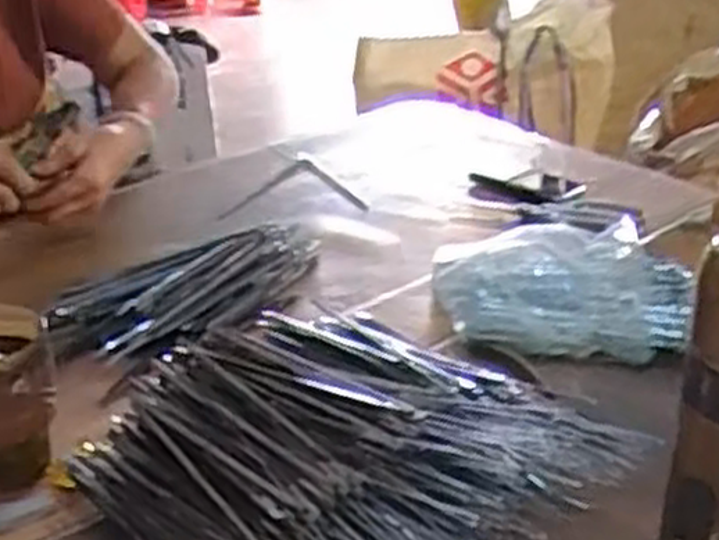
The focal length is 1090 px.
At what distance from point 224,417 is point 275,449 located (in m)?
0.046

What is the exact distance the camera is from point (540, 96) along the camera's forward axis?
1844 mm

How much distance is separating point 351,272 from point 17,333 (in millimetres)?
373

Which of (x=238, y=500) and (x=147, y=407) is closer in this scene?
(x=238, y=500)

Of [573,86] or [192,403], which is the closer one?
[192,403]

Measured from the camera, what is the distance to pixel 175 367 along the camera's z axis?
74.3 cm

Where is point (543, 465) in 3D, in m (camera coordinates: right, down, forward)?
(0.115, 0.122, 0.676)

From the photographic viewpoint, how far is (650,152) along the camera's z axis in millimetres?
1462

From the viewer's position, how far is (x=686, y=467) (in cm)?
54.2

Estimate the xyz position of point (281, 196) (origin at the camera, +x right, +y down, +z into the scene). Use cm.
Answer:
(-8.7, -8.1, 121.6)

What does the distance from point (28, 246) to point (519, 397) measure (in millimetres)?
624

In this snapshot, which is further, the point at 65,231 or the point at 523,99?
the point at 523,99

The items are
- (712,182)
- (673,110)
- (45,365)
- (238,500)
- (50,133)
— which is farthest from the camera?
(673,110)

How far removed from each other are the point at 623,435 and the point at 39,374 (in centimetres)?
39.6

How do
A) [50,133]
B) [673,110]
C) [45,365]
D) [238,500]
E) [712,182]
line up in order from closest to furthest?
[238,500] → [45,365] → [50,133] → [712,182] → [673,110]

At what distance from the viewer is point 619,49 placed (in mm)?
2679

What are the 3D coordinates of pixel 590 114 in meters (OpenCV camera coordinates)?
(0.404, -0.271, 1.913)

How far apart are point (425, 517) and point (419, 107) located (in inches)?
37.63

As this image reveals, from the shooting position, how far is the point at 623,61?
270.9 cm

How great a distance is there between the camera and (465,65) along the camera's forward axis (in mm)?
1776

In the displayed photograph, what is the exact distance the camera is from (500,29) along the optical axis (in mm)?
1781

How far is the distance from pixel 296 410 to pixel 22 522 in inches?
7.86

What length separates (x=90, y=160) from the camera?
1.119 m
